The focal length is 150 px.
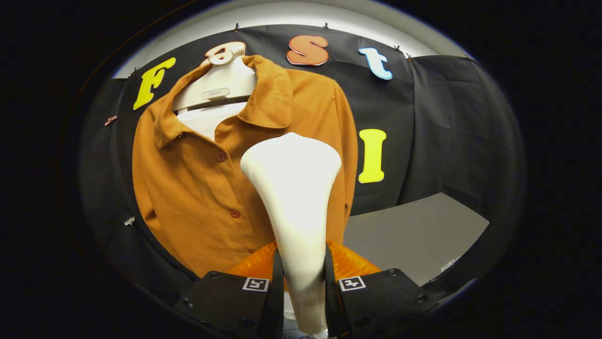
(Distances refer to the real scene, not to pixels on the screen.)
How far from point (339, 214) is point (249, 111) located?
8.49 inches

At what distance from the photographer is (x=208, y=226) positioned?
0.212m

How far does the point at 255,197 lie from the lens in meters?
0.209

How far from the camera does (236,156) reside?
19.5 centimetres

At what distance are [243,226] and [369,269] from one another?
19.9 centimetres

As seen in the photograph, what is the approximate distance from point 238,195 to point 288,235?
5.24 inches

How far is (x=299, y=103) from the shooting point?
0.203 metres

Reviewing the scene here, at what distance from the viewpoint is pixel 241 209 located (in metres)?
0.210

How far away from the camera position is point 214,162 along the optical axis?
19.1cm

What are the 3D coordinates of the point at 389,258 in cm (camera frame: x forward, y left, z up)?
(23.8, -17.6, -19.4)

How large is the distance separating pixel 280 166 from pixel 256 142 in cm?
10.7

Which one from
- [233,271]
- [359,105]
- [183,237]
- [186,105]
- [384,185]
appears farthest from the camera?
[384,185]

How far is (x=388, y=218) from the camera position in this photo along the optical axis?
0.357 meters

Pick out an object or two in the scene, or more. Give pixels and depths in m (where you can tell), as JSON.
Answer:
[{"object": "dark cloth wall", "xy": [451, 132]}, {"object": "orange shirt", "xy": [197, 188], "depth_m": 0.200}, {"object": "flat grey bench", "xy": [414, 235], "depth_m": 0.282}, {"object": "pale hanger form", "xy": [221, 82]}]

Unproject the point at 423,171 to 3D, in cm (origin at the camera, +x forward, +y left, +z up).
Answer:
(78.7, -78.4, 3.3)

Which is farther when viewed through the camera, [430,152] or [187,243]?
[430,152]

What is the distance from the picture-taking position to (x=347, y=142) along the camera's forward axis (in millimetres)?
235

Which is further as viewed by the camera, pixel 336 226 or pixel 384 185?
pixel 384 185
